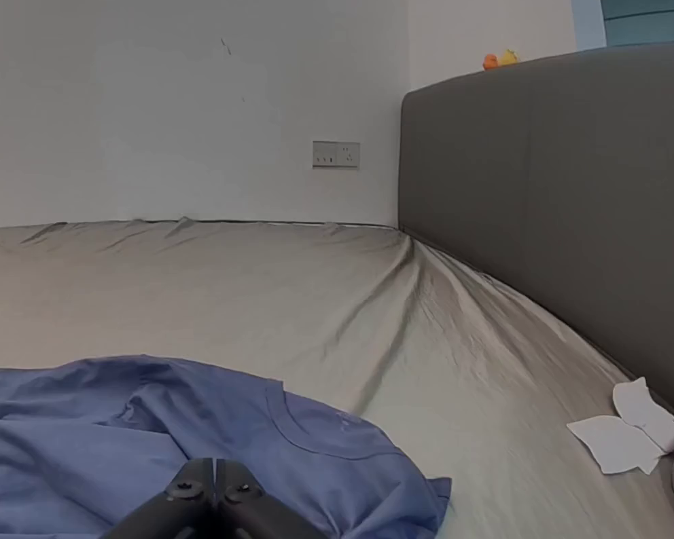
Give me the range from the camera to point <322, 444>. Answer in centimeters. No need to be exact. Around 32 cm
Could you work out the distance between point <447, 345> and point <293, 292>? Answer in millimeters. Around 303 mm
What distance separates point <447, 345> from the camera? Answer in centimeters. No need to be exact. Around 57 cm
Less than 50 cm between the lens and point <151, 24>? No
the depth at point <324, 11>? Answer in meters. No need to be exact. Around 1.24 m
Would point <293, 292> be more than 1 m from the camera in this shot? No
